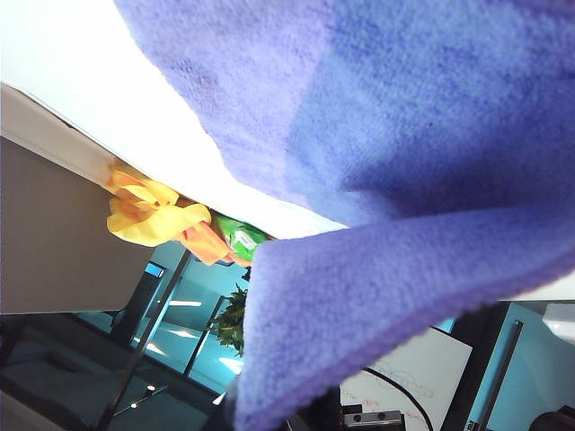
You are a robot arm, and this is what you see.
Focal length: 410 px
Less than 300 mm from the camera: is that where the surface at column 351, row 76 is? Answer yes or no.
Yes.
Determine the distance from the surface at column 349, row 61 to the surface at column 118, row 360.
Approx. 5380 mm.
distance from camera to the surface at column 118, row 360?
Approx. 4778 mm.
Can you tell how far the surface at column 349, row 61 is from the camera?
Approx. 120 mm.
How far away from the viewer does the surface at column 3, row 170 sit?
Approx. 620 mm.
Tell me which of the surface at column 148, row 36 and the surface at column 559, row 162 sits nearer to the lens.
The surface at column 559, row 162.
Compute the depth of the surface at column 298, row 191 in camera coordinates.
Approx. 294 mm.
